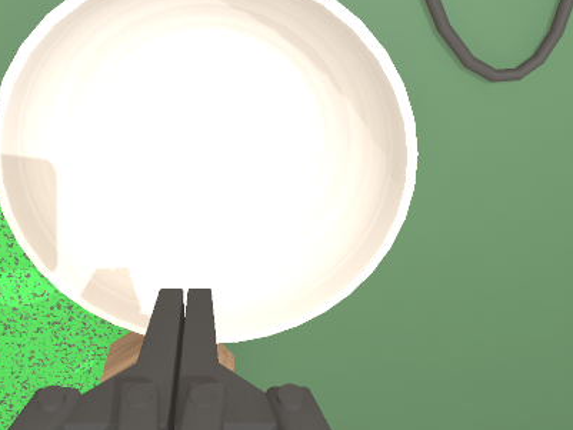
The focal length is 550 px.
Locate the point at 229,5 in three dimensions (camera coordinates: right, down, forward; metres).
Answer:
(-0.018, -0.065, 0.167)

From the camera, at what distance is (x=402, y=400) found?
0.951 feet

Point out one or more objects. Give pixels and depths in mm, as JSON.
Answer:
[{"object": "bowl", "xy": [203, 145], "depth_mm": 204}]

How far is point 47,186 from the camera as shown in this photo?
7.18 inches

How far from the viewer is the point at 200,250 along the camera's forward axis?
0.218 metres

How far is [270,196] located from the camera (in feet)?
0.714

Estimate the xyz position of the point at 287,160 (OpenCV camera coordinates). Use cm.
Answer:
(0.0, -2.1, 21.1)

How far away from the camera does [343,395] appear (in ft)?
0.932

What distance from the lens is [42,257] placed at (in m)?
0.178

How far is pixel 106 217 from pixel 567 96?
7.08 inches

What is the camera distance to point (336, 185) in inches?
8.05

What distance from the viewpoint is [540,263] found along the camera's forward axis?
253 mm
